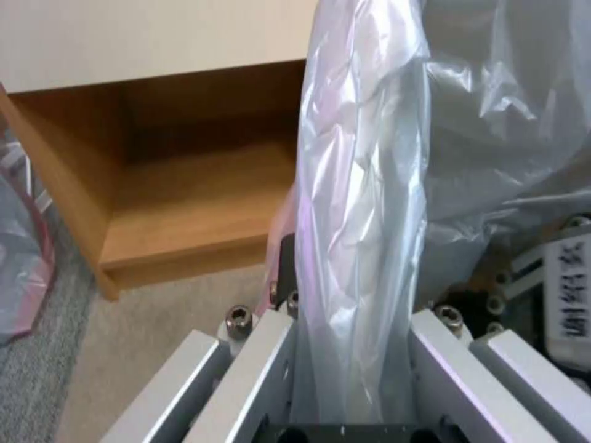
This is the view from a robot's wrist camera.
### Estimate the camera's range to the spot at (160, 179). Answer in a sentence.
I'd estimate 0.575 m.

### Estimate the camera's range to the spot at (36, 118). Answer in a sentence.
I'd estimate 0.353 m.

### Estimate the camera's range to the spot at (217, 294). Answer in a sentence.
I'd estimate 0.513 m.

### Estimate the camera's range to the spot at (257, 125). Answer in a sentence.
I'd estimate 0.677 m.

